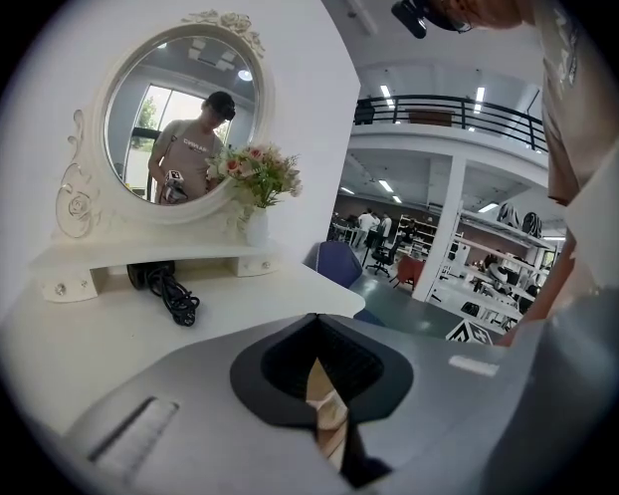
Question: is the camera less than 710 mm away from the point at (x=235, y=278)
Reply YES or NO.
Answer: YES

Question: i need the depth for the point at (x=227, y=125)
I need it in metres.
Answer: Looks like 0.361 m.

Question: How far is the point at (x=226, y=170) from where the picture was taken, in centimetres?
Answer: I'd estimate 33.5 cm.

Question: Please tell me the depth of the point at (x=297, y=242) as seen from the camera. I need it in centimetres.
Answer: Maybe 81.2 cm.

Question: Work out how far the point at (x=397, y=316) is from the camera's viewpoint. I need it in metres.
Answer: 1.650 m from the camera.

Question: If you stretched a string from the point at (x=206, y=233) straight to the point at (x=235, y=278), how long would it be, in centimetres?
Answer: Somewhere around 16.7 cm.

